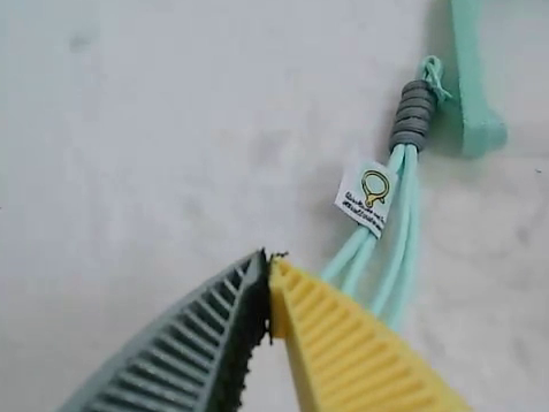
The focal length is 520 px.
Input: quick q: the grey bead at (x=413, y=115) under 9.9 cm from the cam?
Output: No.
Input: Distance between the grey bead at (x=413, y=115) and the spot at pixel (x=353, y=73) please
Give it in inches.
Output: 1.9
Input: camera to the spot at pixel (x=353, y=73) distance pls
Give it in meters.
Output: 0.260
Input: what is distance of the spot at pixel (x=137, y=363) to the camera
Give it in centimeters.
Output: 9.3
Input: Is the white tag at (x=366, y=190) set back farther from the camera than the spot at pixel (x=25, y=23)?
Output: No.
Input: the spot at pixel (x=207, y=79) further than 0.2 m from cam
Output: Yes.
